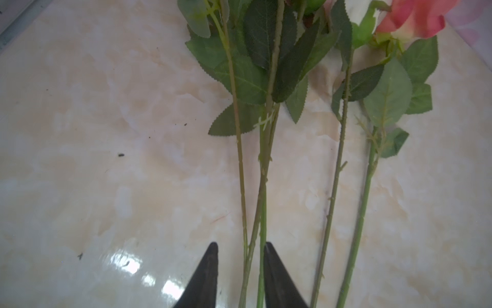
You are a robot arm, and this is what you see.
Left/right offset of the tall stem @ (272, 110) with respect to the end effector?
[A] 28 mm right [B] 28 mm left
[A] 28 mm right

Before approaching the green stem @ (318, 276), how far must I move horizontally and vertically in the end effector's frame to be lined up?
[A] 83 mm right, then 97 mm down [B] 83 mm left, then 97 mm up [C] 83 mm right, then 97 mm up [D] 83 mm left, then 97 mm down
[A] 83 mm right, then 97 mm down

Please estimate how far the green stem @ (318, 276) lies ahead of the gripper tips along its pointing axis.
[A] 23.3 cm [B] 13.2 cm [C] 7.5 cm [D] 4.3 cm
[D] 4.3 cm

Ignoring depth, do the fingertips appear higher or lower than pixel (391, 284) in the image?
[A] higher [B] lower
[A] higher

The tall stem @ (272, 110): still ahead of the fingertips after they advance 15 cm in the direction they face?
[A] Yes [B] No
[B] No

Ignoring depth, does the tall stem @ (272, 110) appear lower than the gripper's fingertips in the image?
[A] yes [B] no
[B] no

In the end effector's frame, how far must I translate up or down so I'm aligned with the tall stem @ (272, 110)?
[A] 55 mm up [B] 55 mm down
[A] 55 mm up

